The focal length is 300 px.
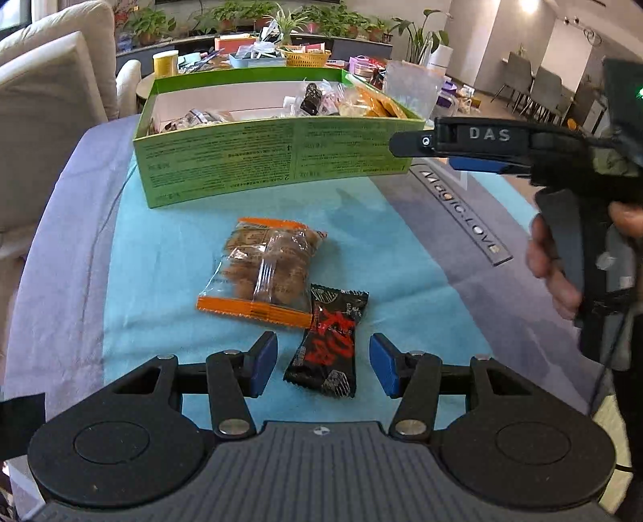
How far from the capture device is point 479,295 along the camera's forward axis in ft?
0.707

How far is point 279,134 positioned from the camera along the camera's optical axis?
22.7 centimetres

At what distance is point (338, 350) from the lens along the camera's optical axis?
0.522ft

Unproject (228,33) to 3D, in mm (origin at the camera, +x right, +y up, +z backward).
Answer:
(-708, 1805, -1698)

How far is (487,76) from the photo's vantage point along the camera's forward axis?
3.157 metres

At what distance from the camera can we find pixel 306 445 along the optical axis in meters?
0.054

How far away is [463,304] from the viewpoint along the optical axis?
0.208 metres

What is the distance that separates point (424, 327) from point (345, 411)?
79mm

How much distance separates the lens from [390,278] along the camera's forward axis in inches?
8.42

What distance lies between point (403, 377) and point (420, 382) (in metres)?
0.015

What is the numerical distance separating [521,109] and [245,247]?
5.027 meters

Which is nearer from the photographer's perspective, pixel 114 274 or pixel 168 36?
pixel 114 274

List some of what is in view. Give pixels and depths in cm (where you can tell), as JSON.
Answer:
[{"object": "black-and-red snack packet", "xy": [328, 341], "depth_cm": 16.2}, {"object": "green box", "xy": [281, 156], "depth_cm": 24.6}, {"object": "clear orange-edged biscuit packet", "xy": [261, 269]}]

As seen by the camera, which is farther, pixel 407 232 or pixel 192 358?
pixel 407 232

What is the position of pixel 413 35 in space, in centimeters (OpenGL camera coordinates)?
(94.7, 238.9, -228.6)

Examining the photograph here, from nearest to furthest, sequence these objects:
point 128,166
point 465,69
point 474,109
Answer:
point 128,166 → point 474,109 → point 465,69

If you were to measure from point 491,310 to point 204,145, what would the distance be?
0.258 meters

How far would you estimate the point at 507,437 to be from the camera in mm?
49
